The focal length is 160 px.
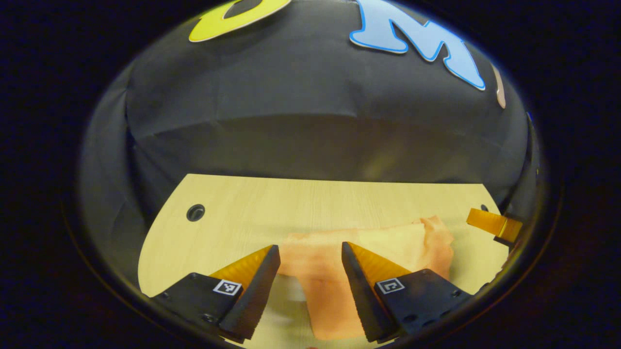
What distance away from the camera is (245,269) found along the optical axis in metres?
0.09

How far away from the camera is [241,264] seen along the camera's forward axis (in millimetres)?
94

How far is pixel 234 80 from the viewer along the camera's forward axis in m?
0.21

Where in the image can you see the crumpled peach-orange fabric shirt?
(401,249)

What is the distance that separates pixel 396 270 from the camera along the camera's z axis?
0.08 m

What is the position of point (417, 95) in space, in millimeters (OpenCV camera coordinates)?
(215, -185, 212)

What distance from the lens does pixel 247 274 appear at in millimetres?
83

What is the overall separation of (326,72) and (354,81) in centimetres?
5.3

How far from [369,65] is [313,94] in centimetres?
12.2

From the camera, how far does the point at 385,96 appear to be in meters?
0.23

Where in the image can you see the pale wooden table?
(252, 213)

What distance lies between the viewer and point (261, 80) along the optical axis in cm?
21.7

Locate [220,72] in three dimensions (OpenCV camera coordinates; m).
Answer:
(-0.174, -0.231, 0.195)

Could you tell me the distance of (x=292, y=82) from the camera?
0.736 ft

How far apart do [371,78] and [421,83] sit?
11.4cm
